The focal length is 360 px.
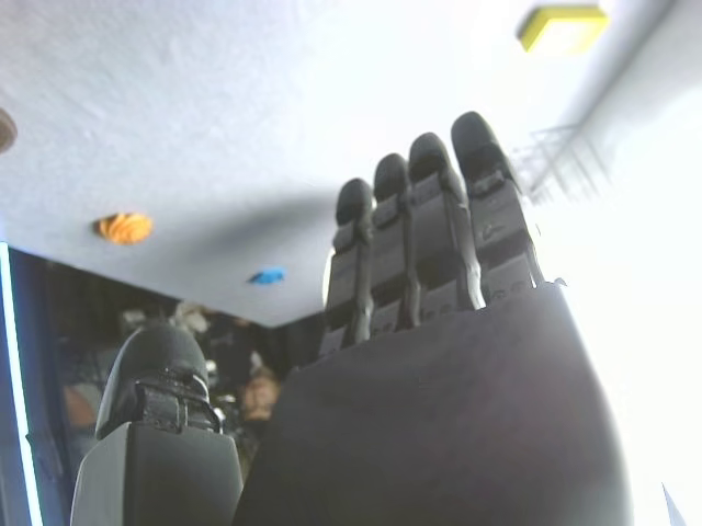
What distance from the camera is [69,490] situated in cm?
46.8

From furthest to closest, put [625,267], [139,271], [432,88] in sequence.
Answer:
1. [625,267]
2. [139,271]
3. [432,88]

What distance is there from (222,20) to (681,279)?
2.016ft

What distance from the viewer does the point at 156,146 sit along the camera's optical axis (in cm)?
26.3

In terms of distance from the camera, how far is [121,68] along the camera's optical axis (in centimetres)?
19.9

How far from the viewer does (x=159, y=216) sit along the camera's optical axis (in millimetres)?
346

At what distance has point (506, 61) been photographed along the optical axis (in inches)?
12.94

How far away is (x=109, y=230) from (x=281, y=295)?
453 mm

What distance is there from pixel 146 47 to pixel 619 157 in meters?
0.570

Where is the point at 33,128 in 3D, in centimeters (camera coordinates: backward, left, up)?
(-21.1, 20.6, 9.1)

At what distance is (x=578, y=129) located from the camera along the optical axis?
54.7 cm

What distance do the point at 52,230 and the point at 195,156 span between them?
14.4cm

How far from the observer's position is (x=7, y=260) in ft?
1.703

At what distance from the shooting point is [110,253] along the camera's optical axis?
37.2 centimetres

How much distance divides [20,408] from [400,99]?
59.3 cm

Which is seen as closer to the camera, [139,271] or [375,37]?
[375,37]

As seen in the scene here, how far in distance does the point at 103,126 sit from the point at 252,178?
0.129 meters

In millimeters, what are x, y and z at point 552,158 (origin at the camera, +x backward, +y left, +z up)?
(-619, -303, 208)

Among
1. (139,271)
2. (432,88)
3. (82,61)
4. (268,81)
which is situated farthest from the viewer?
(139,271)

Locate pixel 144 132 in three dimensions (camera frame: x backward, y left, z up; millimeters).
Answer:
(-247, 159, 102)

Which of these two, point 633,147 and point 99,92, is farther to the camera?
point 633,147

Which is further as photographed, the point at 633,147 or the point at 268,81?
the point at 633,147

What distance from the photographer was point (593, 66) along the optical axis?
0.397m
